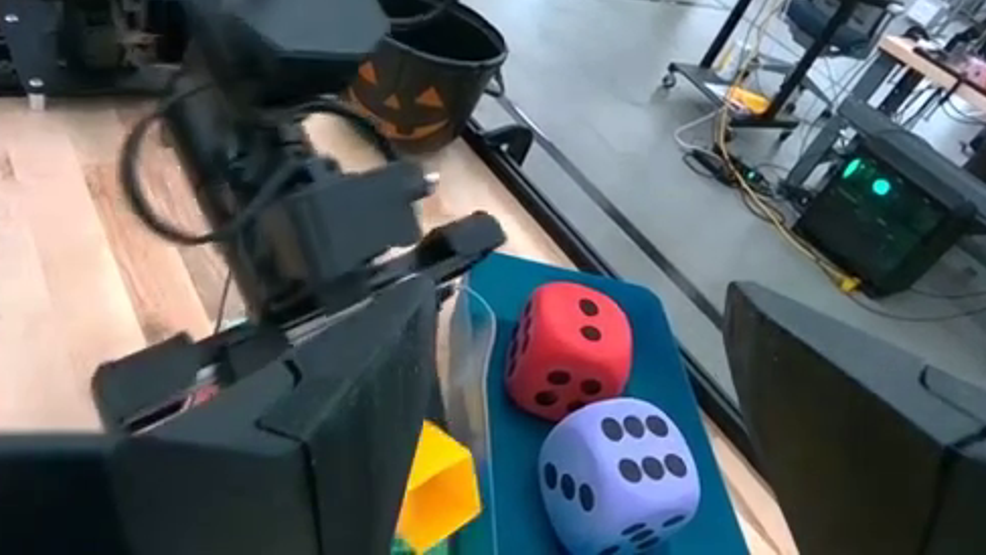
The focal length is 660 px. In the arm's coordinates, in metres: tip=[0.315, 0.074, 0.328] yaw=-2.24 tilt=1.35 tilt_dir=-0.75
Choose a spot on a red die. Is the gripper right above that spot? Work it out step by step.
Red die: at (571, 339)
Going straight down, the gripper lands: below the image
Offset right in the image: about 0.124 m
Offset up in the image: about 0.264 m
Image right, in the arm's axes = (cos(yaw), sin(yaw)) = (cos(-2.24), sin(-2.24)) = (-0.620, -0.784)
Image up, in the arm's axes = (-sin(yaw), cos(yaw)) = (0.784, -0.620)
Move = offset right * image right + offset up * image up = 0.124 * (-0.620, -0.784) + 0.264 * (0.784, -0.620) = (0.130, -0.261) m
New position = tip + move = (0.315, 0.074) + (0.130, -0.261) = (0.445, -0.187) m
Length of the move = sqrt(0.130^2 + (-0.261)^2) = 0.292 m
Lined up (within 0.02 m)? 0.292 >= 0.02, so no
